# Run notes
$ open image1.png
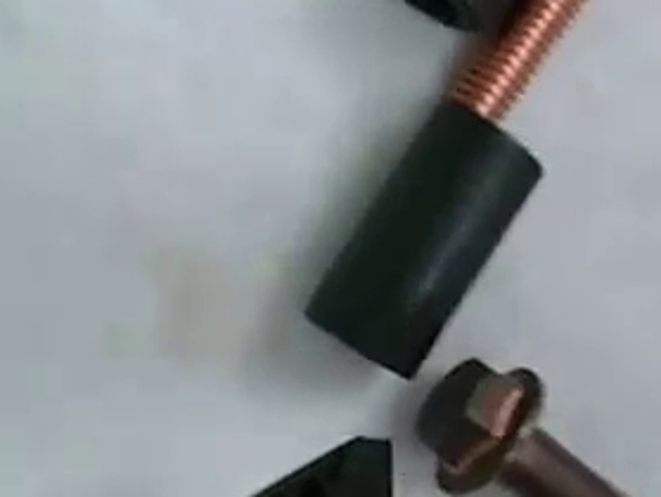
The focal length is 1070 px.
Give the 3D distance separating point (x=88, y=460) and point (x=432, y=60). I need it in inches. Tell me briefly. Roughly 3.0 inches in a straight line.
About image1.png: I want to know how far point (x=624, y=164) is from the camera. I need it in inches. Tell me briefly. 6.4 inches or so.
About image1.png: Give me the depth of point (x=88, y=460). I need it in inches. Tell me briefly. Somewhere near 6.1 inches.
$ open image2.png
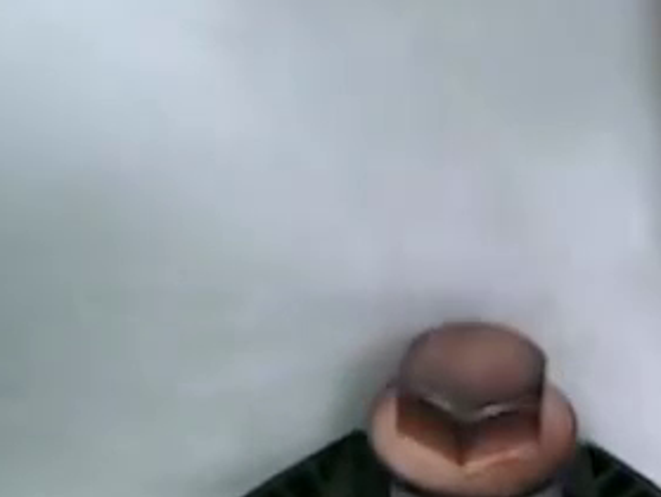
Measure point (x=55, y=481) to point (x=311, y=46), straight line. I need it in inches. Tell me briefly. Looks like 2.3 inches.
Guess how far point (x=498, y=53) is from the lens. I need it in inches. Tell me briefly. The depth is 3.8 inches.
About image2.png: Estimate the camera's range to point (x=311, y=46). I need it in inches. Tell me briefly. I'd estimate 3.8 inches.
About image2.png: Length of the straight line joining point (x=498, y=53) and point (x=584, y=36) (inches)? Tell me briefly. Roughly 0.3 inches in a straight line.
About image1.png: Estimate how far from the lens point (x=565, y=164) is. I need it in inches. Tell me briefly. Around 6.4 inches.
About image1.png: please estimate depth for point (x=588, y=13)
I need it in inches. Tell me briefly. That's 6.4 inches.
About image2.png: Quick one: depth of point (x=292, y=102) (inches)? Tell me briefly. Close to 3.9 inches.
